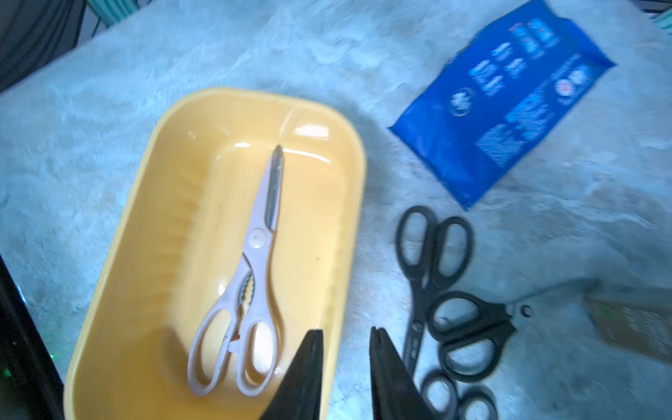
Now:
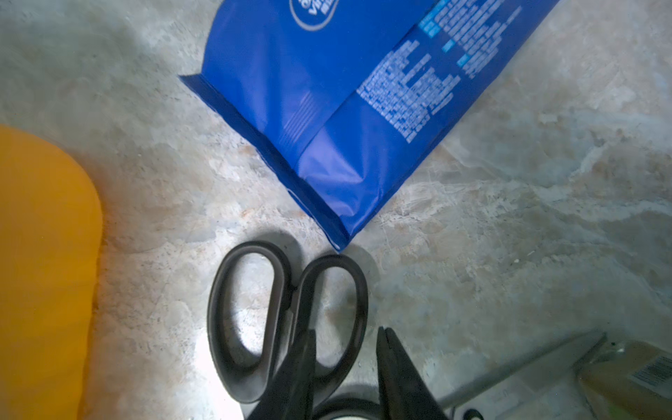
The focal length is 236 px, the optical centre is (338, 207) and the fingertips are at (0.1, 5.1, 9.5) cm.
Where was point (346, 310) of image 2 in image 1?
[458, 248]
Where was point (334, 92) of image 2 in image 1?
[465, 142]
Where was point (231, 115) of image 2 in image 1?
[406, 147]
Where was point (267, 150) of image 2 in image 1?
[430, 164]
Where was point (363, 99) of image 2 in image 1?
[479, 146]
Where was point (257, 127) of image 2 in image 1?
[421, 154]
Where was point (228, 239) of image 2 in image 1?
[400, 206]
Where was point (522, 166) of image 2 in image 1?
[553, 187]
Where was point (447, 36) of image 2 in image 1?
[518, 123]
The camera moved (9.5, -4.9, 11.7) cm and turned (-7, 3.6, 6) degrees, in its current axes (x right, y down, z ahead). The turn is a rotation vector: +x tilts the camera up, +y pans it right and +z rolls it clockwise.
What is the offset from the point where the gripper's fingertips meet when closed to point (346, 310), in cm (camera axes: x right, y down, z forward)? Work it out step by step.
In image 1: (458, 248)
Lens distortion: small
Without the rotation = (458, 248) rotated by (7, -3.6, -6) degrees = (441, 207)
Disparity in y = 207 - 310 = -103 px
Pixels from centre = 207 - 207 = 0 px
Depth = (focal length * move down - pixels from centre * move ahead) / disparity = (236 * (-4.9) - 0 * 11.7) / (-103) = (-1156.4 - 0) / (-103) = -1156.4 / (-103) = 11.2 cm
Right of the camera ~ 0.4 cm
Down from the camera ~ 4.6 cm
From the fingertips = (right, down, depth) - fingertips = (0.4, 4.6, 11.2) - (0.1, 5.1, 9.5) = (0.3, -0.5, 1.7) cm
Between the fingers? no
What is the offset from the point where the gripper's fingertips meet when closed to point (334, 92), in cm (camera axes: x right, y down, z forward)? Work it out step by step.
In image 1: (465, 142)
Lens distortion: small
Without the rotation = (465, 142) rotated by (7, -3.6, -6) degrees = (443, 100)
Disparity in x = 443 - 334 = 109 px
Pixels from centre = 443 - 338 = 105 px
Depth = (focal length * move right - pixels from centre * move ahead) / disparity = (236 * 9.5 - 105 * 11.7) / 109 = (2242 - 1228.5) / 109 = 1013.5 / 109 = 9.3 cm
Right of the camera ~ -0.2 cm
Down from the camera ~ -4.2 cm
From the fingertips = (right, down, depth) - fingertips = (-0.2, -4.2, 9.3) - (0.1, 5.1, 9.5) = (-0.3, -9.3, -0.2) cm
Between the fingers? no
